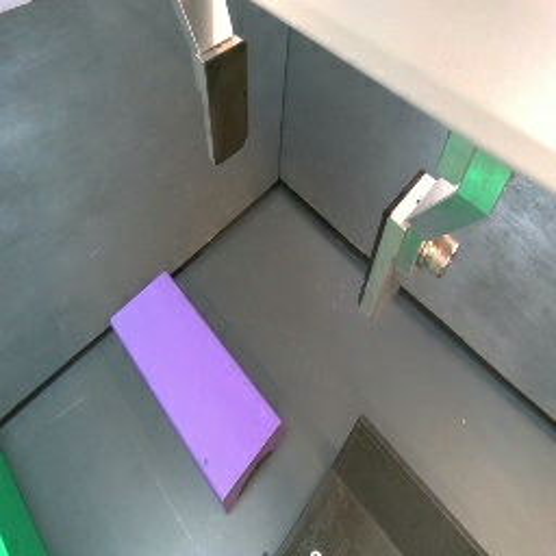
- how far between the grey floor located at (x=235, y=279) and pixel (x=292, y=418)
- roughly 0.123 meters
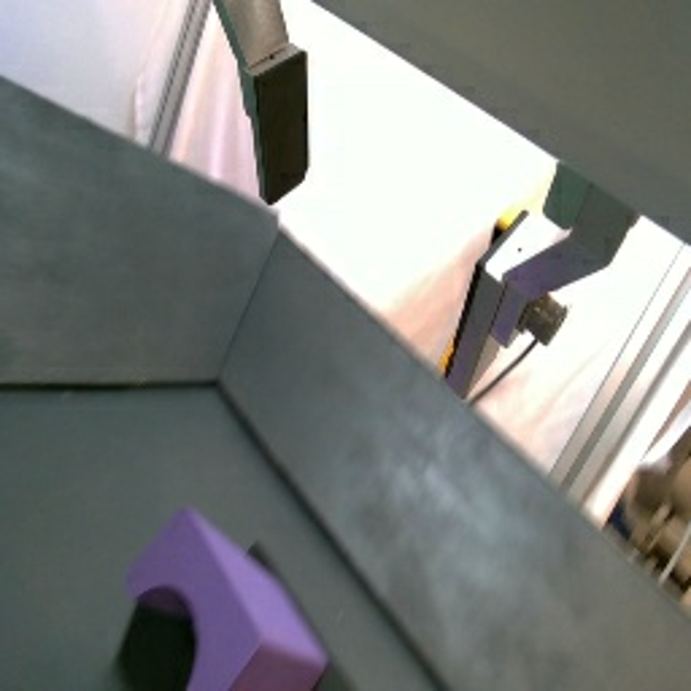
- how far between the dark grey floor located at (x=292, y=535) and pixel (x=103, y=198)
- roughly 0.325 meters
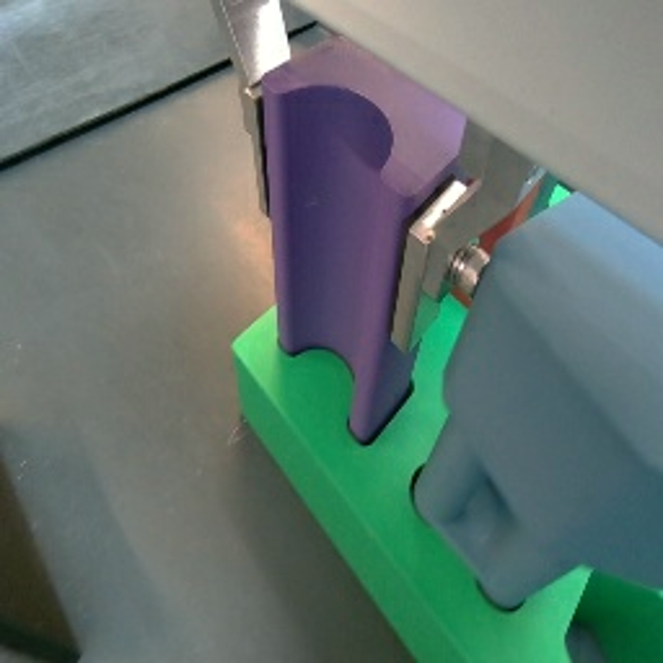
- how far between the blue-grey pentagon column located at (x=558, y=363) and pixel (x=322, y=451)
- roughly 0.108 meters
